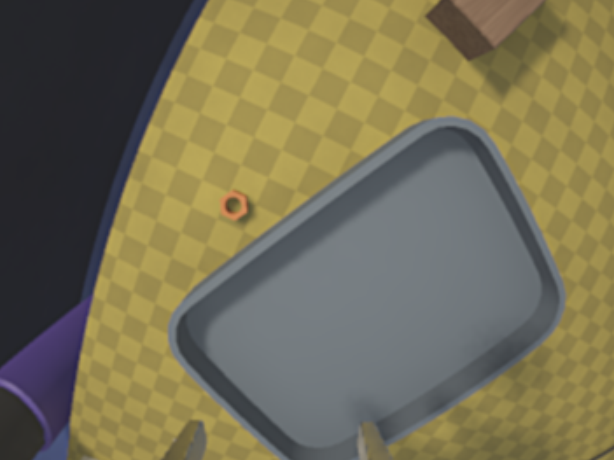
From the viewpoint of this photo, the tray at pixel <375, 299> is 251 millimetres away.
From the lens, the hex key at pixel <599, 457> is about 293 millimetres away.
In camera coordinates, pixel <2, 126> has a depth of 424 millimetres.
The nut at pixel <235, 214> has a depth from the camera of 234 millimetres.
